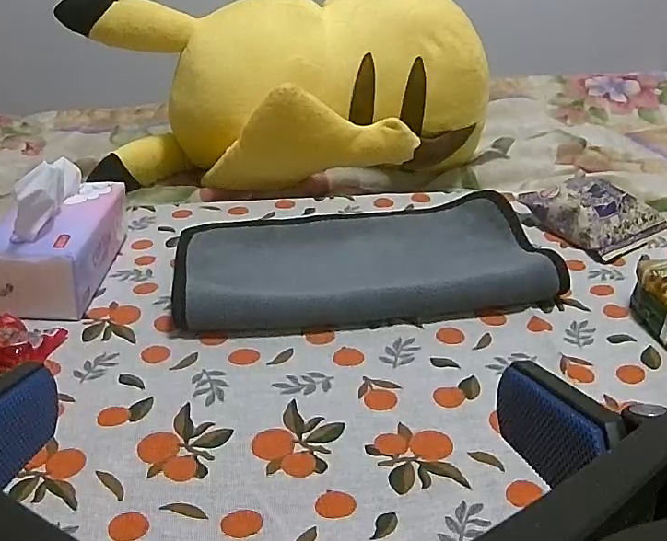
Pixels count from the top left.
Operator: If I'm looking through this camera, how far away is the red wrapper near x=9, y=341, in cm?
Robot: Approx. 44.0 centimetres
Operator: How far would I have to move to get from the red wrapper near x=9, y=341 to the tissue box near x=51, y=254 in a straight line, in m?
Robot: Approx. 0.074 metres
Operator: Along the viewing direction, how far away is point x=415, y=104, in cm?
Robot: Approx. 76.7 centimetres
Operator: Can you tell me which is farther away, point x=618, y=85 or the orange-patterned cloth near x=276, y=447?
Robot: Point x=618, y=85
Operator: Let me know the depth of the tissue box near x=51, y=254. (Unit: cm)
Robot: Approx. 47.4 centimetres
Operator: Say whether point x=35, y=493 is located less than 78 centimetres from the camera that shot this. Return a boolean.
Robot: True
